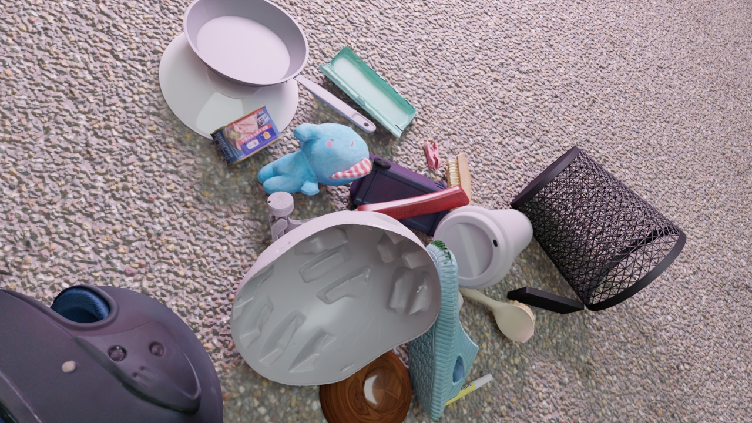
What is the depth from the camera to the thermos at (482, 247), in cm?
91.1
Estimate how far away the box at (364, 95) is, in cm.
98.2
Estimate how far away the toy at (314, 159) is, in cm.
84.6
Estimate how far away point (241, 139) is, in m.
0.82
